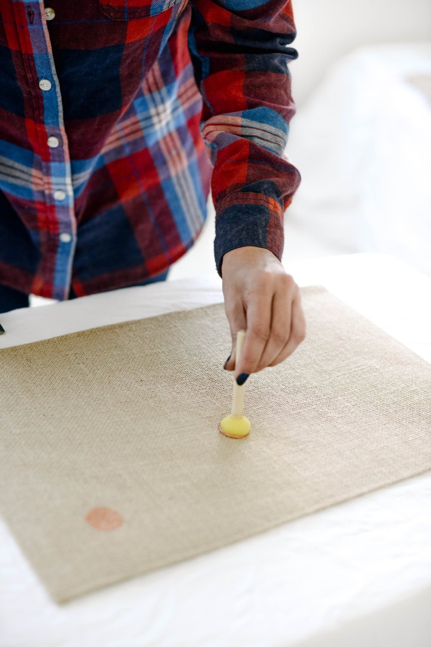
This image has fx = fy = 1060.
Of the sponge brush and point (107, 553), nearest the camera position is point (107, 553).
For point (115, 155) versus point (281, 296), closer to the camera is point (281, 296).
Measured from the camera, point (259, 498) is 96.8 centimetres away.
